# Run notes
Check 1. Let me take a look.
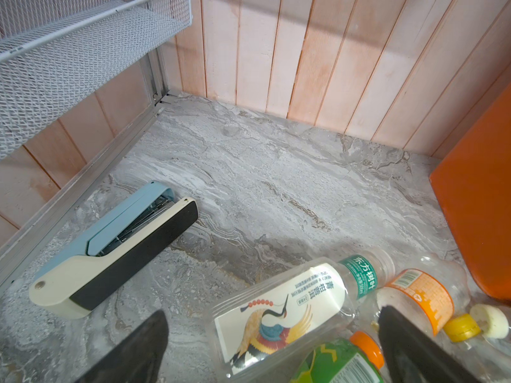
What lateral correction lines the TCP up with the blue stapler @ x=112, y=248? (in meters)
left 0.159

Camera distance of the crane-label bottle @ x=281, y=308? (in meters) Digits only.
0.178

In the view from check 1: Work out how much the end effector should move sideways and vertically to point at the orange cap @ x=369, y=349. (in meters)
right 0.085, then down 0.106

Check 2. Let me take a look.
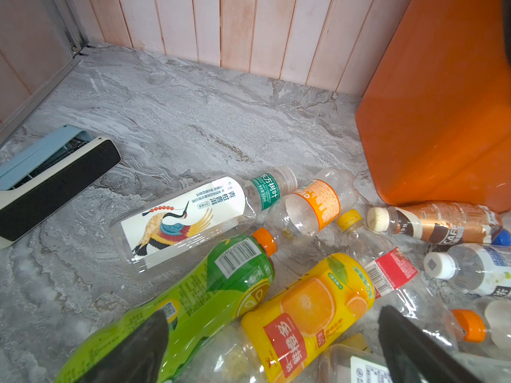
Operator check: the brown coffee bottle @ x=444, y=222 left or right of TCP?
right

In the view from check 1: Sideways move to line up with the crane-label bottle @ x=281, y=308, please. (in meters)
right 0.008

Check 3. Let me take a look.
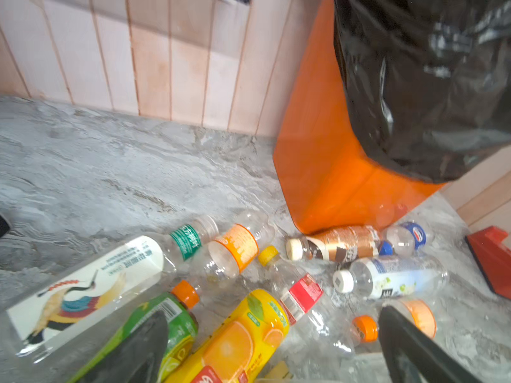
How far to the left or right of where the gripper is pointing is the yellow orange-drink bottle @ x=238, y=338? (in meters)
left 0.034

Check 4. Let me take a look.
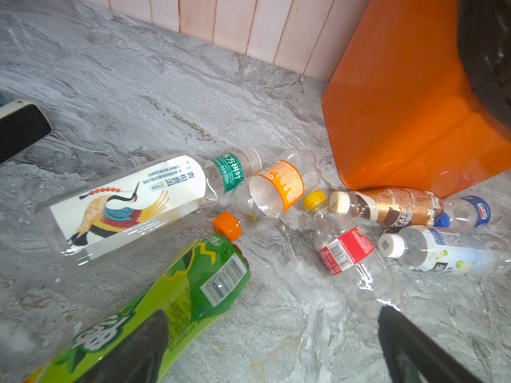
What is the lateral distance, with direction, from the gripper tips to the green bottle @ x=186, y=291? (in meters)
left 0.065

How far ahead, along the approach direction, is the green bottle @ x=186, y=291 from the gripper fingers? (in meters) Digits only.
0.056

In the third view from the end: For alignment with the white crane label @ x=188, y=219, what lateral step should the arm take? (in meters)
left 0.080

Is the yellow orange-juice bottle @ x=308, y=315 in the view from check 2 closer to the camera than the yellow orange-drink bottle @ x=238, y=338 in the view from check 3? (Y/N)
Y

